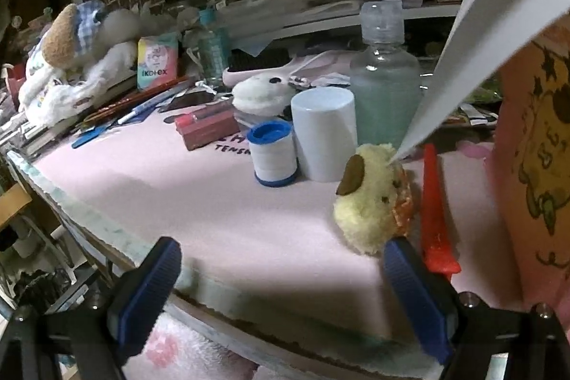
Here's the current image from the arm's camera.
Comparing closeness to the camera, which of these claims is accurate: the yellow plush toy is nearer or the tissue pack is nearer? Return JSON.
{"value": "the yellow plush toy is nearer"}
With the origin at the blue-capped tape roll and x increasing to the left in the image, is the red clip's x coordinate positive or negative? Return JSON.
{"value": "negative"}
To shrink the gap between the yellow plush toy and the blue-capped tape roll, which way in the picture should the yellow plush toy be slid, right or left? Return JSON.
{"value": "left"}
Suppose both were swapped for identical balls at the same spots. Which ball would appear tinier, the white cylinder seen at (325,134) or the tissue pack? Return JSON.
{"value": "the tissue pack"}
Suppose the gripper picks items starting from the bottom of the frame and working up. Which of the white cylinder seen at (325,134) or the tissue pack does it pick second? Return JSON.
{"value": "the tissue pack"}
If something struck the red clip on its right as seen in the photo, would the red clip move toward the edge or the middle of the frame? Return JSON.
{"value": "the middle"}
